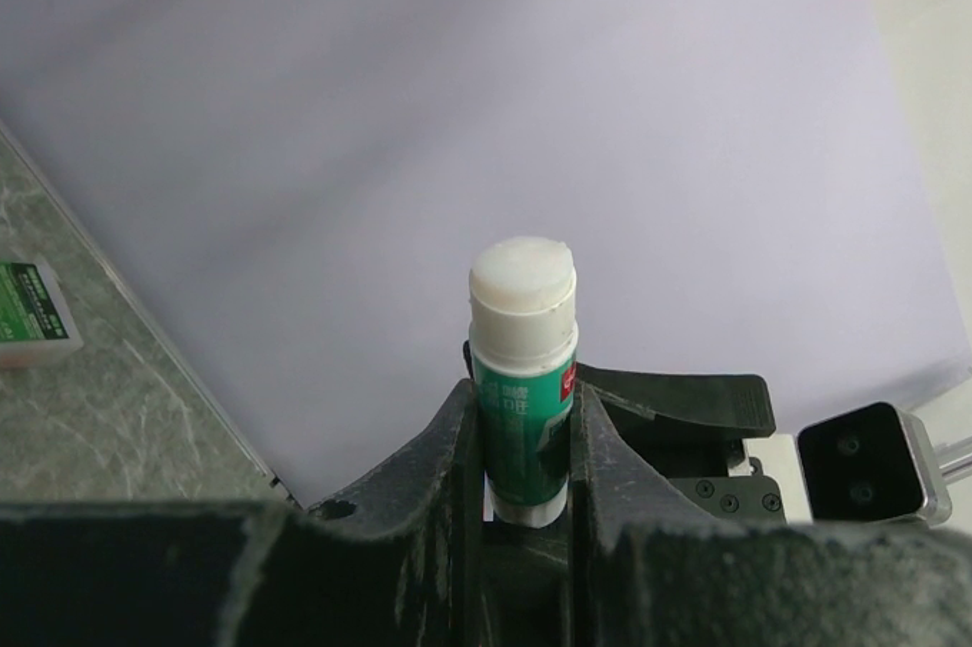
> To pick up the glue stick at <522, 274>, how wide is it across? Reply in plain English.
Looks like 0.7 in.
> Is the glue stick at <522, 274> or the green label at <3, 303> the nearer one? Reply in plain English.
The glue stick is closer.
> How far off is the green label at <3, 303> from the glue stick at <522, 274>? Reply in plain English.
It's about 23.9 in.
